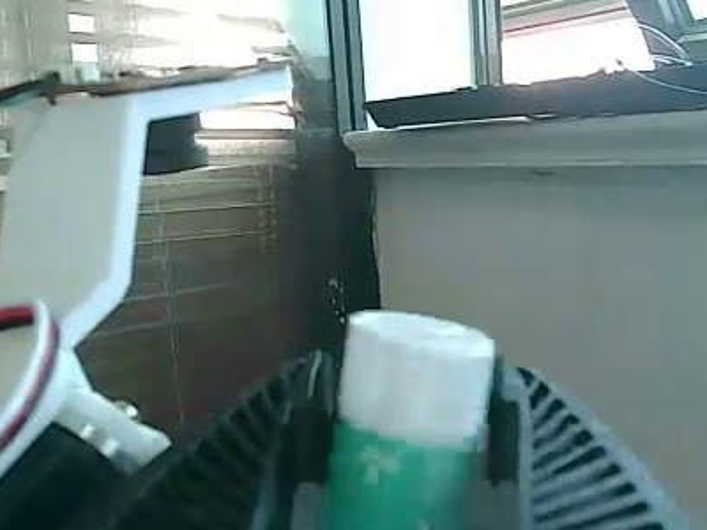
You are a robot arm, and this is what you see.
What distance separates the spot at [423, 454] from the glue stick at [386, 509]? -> Estimated: 1.0 centimetres.
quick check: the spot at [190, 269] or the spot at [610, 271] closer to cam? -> I'd say the spot at [610, 271].
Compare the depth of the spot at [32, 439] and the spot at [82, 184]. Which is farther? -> the spot at [82, 184]
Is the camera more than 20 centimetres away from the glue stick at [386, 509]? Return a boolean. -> false
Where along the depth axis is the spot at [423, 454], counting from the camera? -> 11.4 centimetres from the camera.
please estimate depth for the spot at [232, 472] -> 10.2 centimetres from the camera.
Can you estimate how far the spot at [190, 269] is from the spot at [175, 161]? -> Around 55.6 centimetres.
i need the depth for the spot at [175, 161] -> 14.6 centimetres or so.
